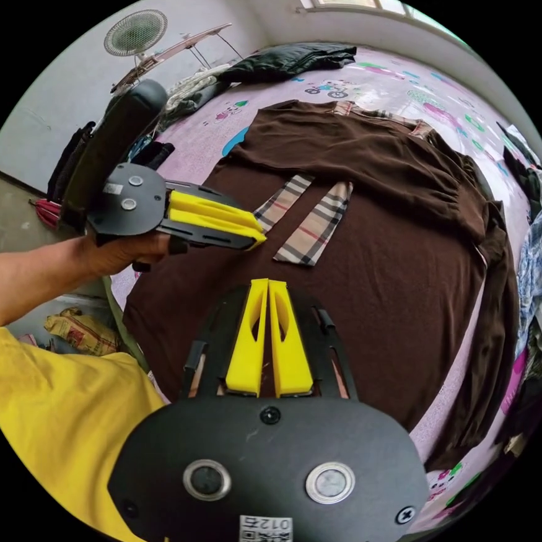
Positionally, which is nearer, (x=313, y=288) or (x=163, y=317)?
(x=313, y=288)

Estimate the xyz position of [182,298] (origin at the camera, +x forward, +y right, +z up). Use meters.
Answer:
(0.278, -0.156, -0.047)

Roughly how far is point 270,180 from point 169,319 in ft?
1.026

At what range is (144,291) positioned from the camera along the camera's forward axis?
0.310 m

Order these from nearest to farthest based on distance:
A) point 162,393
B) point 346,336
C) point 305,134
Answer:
point 346,336 < point 162,393 < point 305,134

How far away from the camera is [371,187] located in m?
0.218

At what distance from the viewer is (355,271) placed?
0.211 m

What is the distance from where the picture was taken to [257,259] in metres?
0.253

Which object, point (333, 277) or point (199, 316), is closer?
point (333, 277)

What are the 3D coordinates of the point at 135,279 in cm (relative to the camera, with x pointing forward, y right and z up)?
(33.8, -32.2, -1.6)

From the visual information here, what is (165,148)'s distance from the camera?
18.00 inches

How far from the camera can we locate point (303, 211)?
0.831 feet

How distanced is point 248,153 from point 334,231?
0.848ft

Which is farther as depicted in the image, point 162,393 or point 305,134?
point 305,134

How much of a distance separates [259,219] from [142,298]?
295 mm

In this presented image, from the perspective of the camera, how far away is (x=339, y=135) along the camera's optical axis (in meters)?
0.272

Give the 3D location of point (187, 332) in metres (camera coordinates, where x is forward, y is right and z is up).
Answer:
(0.254, -0.138, -0.101)

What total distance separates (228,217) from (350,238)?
16.2 centimetres

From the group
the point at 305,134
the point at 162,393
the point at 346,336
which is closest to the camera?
the point at 346,336

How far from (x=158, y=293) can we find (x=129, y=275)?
145 mm

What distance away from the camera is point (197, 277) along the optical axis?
28.0 cm

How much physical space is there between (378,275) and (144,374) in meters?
0.442

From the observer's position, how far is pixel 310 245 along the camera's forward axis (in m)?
0.230
